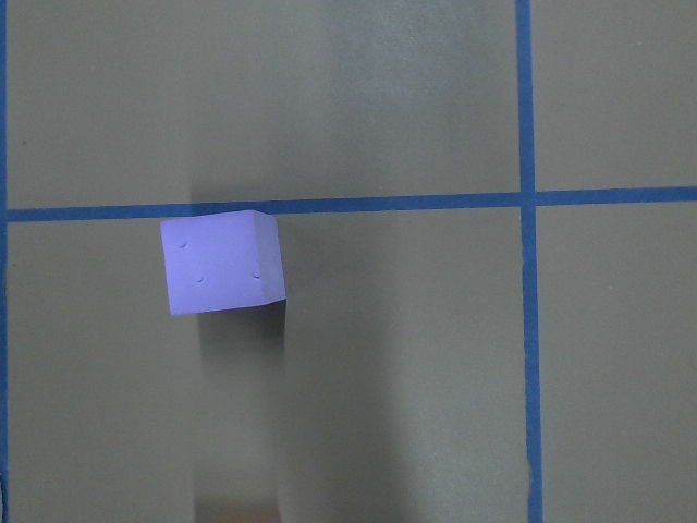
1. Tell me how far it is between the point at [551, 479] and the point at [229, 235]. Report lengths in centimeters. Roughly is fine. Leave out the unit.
28
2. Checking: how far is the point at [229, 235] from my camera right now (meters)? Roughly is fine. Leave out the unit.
0.32
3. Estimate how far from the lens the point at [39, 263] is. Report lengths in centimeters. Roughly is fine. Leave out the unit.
39
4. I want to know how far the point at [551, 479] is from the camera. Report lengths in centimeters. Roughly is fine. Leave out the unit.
36
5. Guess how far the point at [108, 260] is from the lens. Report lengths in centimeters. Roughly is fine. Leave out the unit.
39
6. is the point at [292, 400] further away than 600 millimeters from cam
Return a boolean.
False
